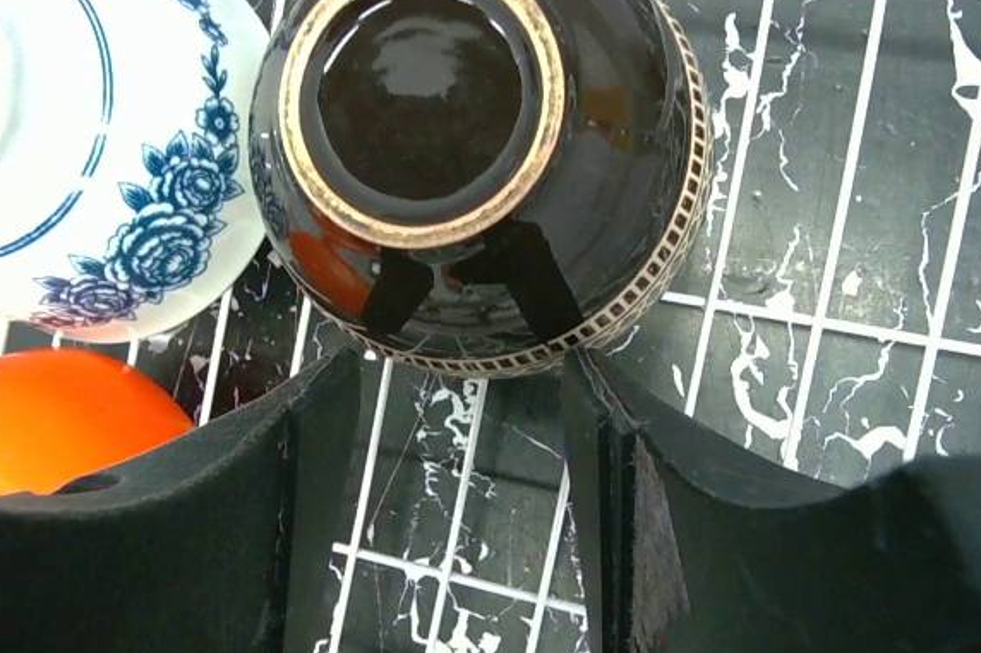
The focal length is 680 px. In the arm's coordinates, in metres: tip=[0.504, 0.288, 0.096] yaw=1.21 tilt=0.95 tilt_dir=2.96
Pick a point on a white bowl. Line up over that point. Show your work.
White bowl: at (105, 53)
Going straight down, the gripper lands at: (460, 360)
Gap right in the image ≈ -0.077 m
Gap up in the image ≈ 0.068 m
Image right, in the arm's axes = (cos(yaw), sin(yaw)) = (cos(1.21), sin(1.21)) = (0.353, 0.936)
Image up, in the arm's axes = (-sin(yaw), cos(yaw)) = (-0.936, 0.353)
Move = gap right × image right + gap up × image up = -0.077 × (0.353, 0.936) + 0.068 × (-0.936, 0.353) = (-0.091, -0.048) m
New position = tip + move = (0.504, 0.288) + (-0.091, -0.048) = (0.413, 0.240) m
Length of the move = √((-0.091)² + (-0.048)²) = 0.103 m
Lined up already (within 0.02 m)? 0.103 ≥ 0.02, so no
